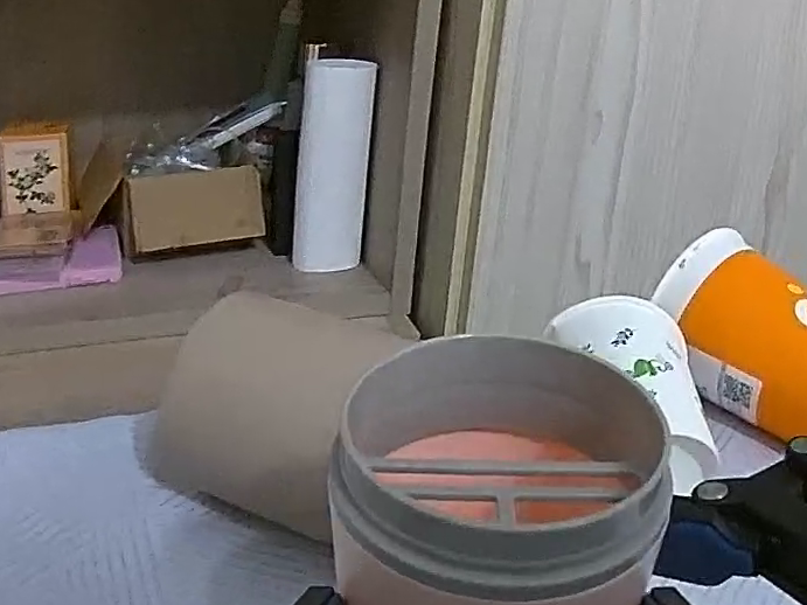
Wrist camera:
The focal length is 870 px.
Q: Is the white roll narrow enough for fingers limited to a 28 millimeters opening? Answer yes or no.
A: No
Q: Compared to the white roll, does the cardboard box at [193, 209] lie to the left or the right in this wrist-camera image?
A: left
